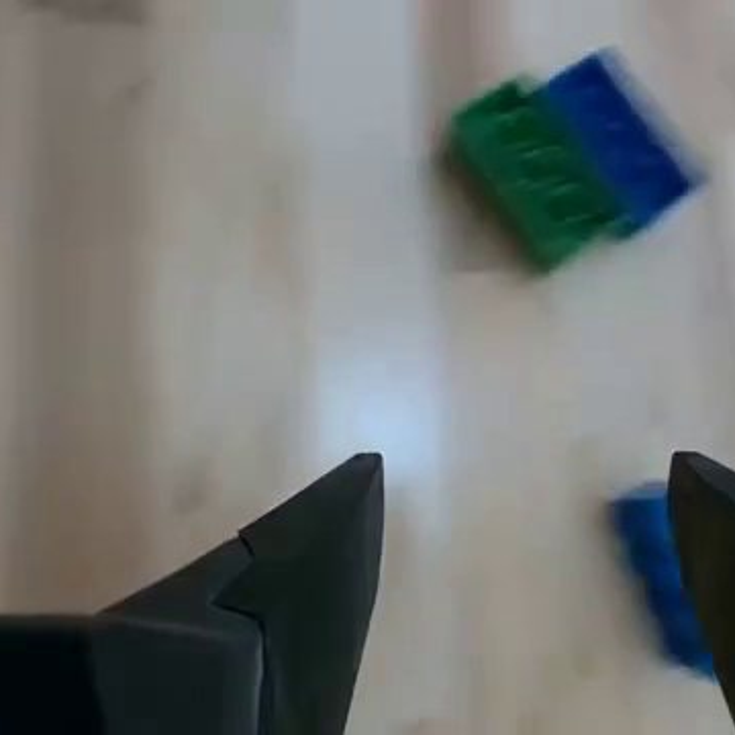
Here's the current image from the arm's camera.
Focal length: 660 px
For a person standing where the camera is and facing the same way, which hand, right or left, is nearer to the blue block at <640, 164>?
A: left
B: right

B: right

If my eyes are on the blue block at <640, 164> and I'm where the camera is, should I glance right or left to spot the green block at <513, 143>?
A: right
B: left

B: left

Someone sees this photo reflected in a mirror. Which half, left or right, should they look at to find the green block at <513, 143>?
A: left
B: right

A: left

